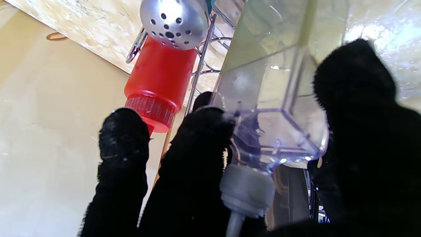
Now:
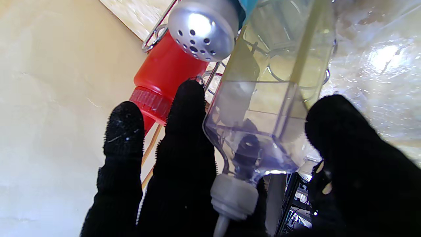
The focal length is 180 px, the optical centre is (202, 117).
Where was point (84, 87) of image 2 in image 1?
[87, 127]
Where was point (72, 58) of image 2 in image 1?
[72, 103]
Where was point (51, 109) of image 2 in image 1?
[59, 152]
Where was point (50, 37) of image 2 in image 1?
[51, 88]
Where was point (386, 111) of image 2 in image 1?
hidden
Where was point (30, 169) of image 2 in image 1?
[47, 215]
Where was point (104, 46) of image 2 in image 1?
[100, 87]
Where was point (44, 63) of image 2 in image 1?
[48, 112]
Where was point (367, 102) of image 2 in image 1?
hidden
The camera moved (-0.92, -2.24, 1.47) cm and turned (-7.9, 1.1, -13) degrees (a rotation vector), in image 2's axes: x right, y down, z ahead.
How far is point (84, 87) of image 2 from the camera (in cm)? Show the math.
In image 1: (87, 127)
Lens distortion: small
Corrected for the turn = (87, 127) rotated by (7.9, -1.1, 13) degrees = (84, 75)
Shift in y = 75 - 87 = -12 px
Pixels from centre = 75 - 117 = -42 px
Depth = (focal length * move down - pixels from centre * move ahead) / shift = (180 * (-2.24) - (-42) * 1.47) / (-12) = (-403.2 - (-61.74)) / (-12) = -341.46 / (-12) = 28.5 cm
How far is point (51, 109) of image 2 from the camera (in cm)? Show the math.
In image 1: (59, 152)
Lens distortion: small
Corrected for the turn = (59, 152) rotated by (7.9, -1.1, 13) degrees = (53, 94)
Shift in y = 94 - 109 = -15 px
Pixels from centre = 94 - 117 = -23 px
Depth = (focal length * move down - pixels from centre * move ahead) / shift = (180 * (-2.24) - (-23) * 1.47) / (-15) = (-403.2 - (-33.81)) / (-15) = -369.39 / (-15) = 24.6 cm
